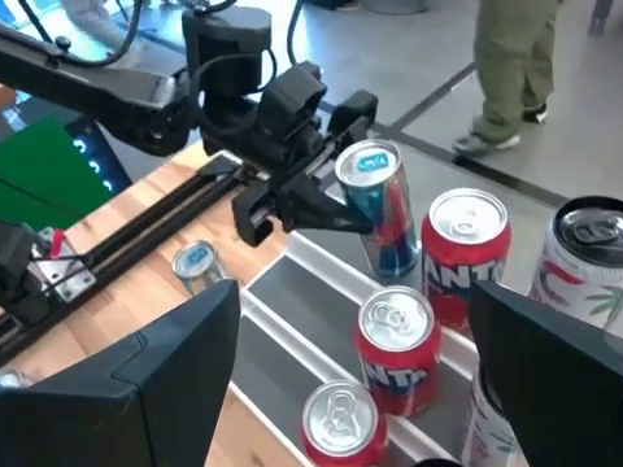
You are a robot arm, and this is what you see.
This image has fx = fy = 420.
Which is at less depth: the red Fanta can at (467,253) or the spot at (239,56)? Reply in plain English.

Between the red Fanta can at (467,253) and the spot at (239,56), the one closer to the camera is the red Fanta can at (467,253).

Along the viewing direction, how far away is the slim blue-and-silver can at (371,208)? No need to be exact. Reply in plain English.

The z-distance from the camera to the slim blue-and-silver can at (371,208) is 33 centimeters.

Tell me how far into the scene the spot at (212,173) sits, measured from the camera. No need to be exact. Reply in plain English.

The range from the camera to the spot at (212,173) is 76 centimeters.

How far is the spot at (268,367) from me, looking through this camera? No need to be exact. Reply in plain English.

The distance from the camera to the spot at (268,367) comes out to 47 centimeters.

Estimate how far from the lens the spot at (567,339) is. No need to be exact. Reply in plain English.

Measured from the camera, the spot at (567,339) is 7 centimeters away.

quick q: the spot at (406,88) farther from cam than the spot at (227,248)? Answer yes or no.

yes

